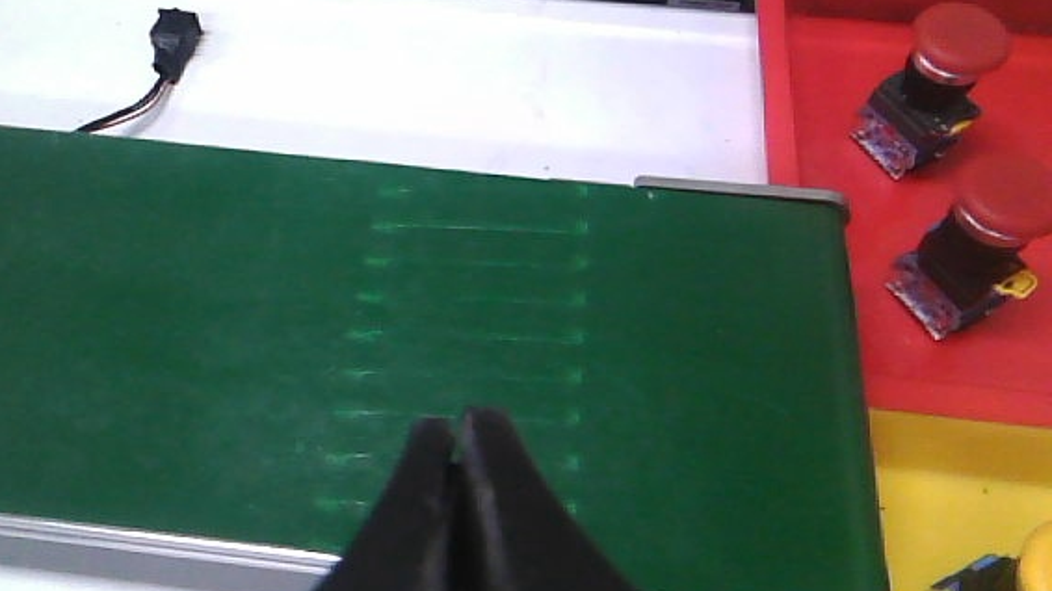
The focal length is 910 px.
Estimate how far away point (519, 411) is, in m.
0.296
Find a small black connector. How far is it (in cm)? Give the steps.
Location: (173, 34)
Edge pixels: (158, 74), (184, 12)
Size in pixels = sqrt((184 - 158)^2 + (74 - 12)^2) = 67 px
Physical size ≈ 3.6 cm
Distance from the camera = focal length * physical size / size in pixels = 910 * 3.6 / 67 = 48.9 cm
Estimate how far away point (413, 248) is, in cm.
33.0
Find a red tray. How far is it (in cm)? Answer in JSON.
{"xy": [839, 6], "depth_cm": 47.0}
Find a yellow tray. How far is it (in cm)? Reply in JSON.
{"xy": [963, 485], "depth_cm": 34.5}
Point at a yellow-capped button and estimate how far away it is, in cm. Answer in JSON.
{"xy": [1034, 578], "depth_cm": 26.0}
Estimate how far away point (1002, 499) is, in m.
0.343
